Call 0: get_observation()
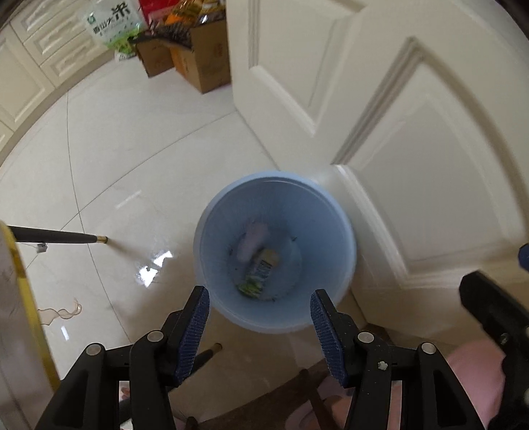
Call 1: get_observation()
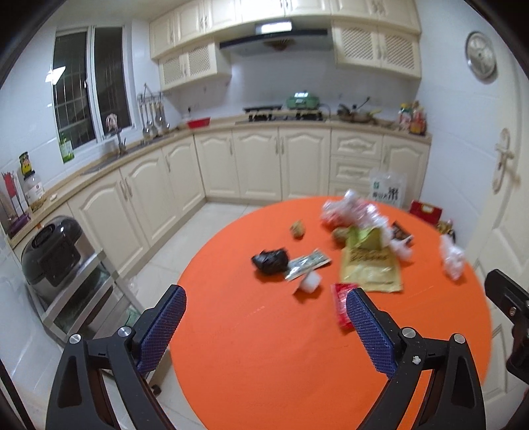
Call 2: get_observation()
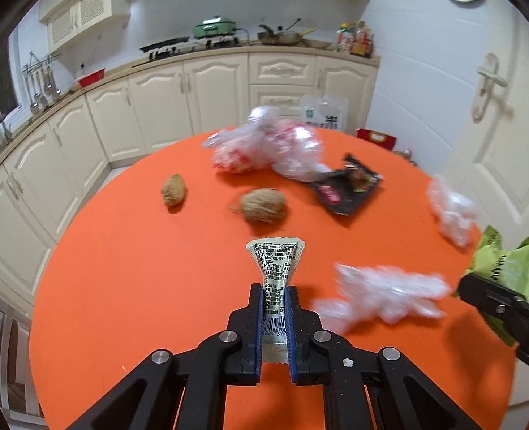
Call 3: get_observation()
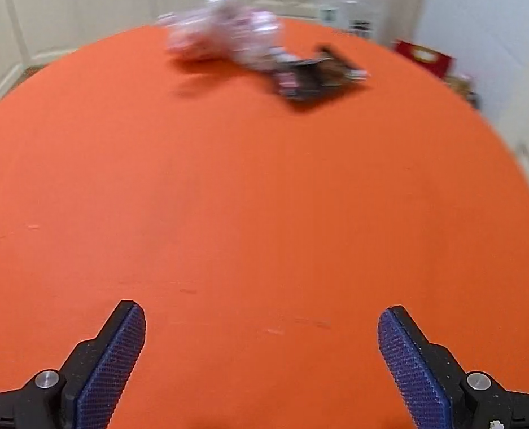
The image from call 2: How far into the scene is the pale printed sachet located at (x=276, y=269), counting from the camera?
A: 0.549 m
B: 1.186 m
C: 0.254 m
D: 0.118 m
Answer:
D
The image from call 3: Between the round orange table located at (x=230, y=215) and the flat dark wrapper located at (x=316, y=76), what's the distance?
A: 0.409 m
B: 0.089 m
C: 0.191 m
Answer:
C
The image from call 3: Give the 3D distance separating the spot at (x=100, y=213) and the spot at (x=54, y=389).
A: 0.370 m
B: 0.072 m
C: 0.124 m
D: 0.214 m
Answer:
D
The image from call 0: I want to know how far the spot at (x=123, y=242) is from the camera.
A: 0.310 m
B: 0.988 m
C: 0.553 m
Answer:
C
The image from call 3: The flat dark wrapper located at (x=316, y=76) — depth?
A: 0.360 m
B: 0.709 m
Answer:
A
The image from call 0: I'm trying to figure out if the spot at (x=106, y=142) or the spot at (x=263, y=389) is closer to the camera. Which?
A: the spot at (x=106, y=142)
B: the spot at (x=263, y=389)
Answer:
B
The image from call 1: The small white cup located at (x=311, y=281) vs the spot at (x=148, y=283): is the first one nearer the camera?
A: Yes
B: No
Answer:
A
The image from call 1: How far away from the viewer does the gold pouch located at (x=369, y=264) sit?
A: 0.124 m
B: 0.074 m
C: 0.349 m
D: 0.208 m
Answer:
C
